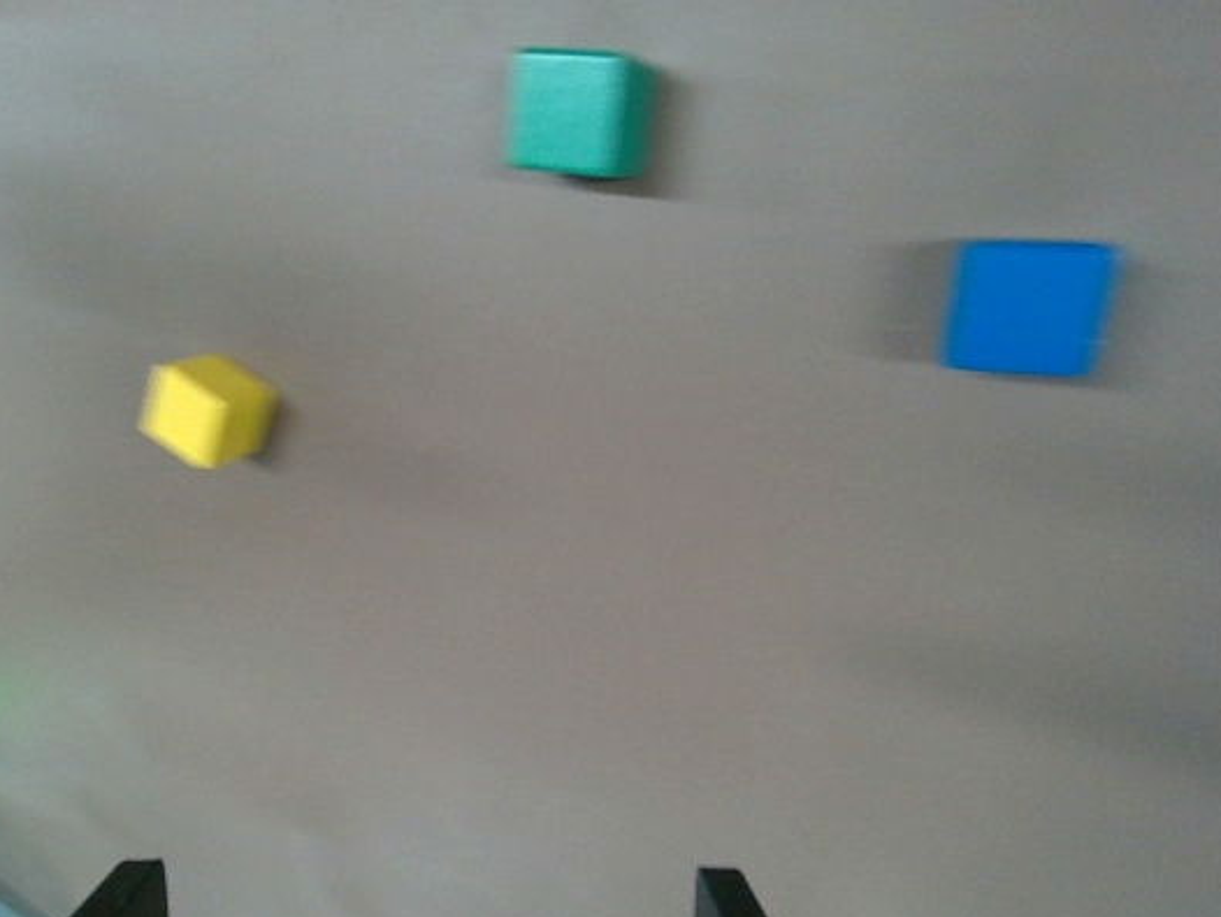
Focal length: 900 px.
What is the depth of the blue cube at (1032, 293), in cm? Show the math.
Actual size ~ 4.8 cm
Endpoints: (1026, 372), (1037, 242)
Size in the image = sqrt((1037 - 1026)**2 + (372 - 242)**2) = 130 px
Distance = focal length * actual size / size in the image = 900 * 4.8 / 130 = 33.2 cm
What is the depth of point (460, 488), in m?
0.539
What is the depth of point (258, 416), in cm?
56.9
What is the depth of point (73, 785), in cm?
82.6
